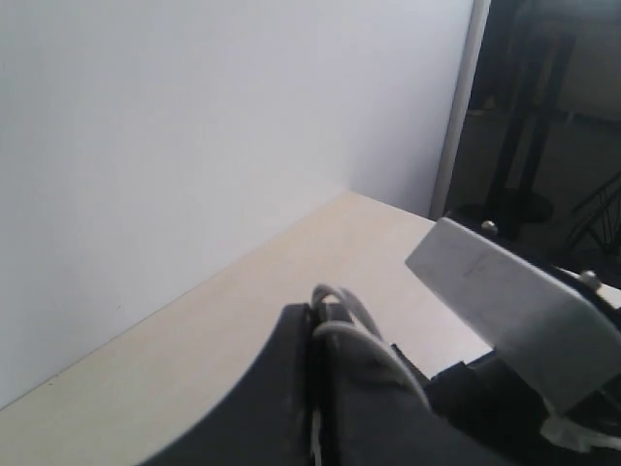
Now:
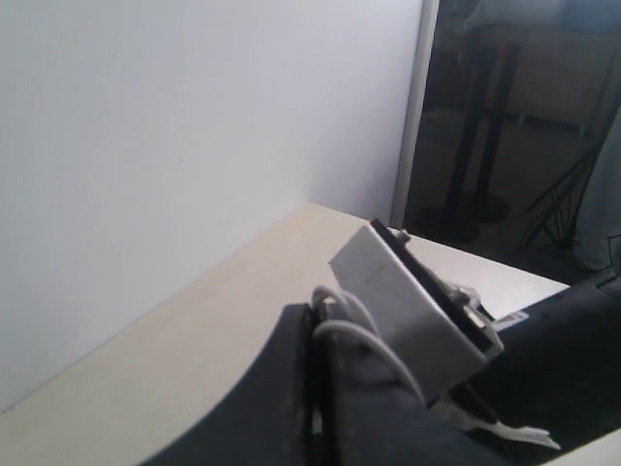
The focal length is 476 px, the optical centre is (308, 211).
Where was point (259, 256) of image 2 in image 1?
[297, 244]
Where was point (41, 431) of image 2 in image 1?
[81, 401]
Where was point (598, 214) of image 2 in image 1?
out of view
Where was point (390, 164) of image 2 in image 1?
[432, 157]
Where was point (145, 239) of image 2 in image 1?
[187, 220]
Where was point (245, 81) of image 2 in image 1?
[291, 65]
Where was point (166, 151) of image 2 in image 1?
[211, 134]
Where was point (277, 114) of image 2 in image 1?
[321, 100]
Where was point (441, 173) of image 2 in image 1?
[482, 170]
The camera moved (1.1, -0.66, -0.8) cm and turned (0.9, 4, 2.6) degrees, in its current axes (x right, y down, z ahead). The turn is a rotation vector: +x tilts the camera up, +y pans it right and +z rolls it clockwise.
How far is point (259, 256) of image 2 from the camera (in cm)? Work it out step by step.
Match in image 1: (297, 244)
Lens distortion: small
Without the rotation = (297, 244) rotated by (-0.9, -4, -2.6) degrees = (265, 253)
Disparity in x = 265 − 259 = 6 px, too small to triangulate
Depth ≈ 84.6 cm
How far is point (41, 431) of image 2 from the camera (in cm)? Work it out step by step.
Match in image 1: (81, 401)
Lens distortion: small
Without the rotation = (81, 401) rotated by (-0.9, -4, -2.6) degrees = (47, 428)
Disparity in x = 47 − 41 = 6 px, too small to triangulate
Depth ≈ 52.9 cm
